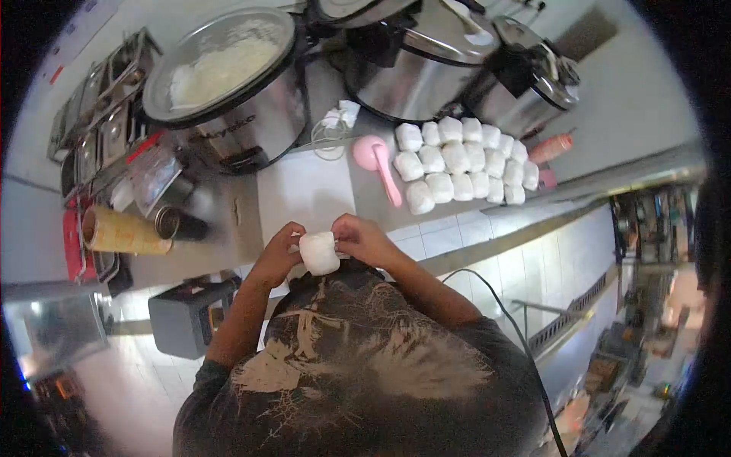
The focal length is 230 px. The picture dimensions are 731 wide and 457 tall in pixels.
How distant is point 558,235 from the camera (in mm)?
1596

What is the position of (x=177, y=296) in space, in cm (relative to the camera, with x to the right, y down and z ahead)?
(-90.0, 30.1, 89.5)

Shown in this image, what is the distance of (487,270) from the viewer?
154.5cm

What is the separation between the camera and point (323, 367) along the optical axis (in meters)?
0.22

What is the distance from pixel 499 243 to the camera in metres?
1.59

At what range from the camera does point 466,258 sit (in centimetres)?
150.0

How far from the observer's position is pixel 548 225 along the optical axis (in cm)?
157.8

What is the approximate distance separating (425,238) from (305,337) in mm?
1306

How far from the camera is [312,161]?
604mm

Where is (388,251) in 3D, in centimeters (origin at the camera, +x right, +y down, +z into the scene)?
(5.7, 2.8, 41.9)

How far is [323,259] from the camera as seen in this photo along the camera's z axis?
411mm

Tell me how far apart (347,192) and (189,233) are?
0.50 metres

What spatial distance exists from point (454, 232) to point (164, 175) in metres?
1.60

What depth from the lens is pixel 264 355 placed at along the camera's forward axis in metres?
0.24

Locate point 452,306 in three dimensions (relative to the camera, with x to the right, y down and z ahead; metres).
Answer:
(0.172, 0.126, 0.383)
